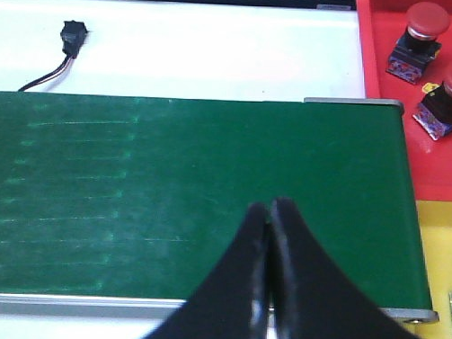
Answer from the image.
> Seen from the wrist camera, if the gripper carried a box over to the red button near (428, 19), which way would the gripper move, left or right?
right
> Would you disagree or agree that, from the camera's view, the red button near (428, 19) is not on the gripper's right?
disagree
